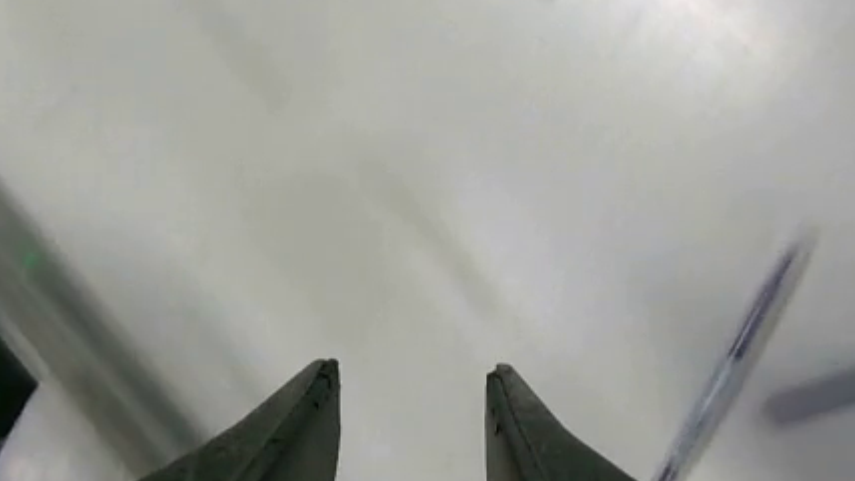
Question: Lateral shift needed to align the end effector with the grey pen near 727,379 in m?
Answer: About 0.115 m to the right, I think.

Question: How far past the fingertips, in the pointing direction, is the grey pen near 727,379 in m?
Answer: 0.082 m or so.

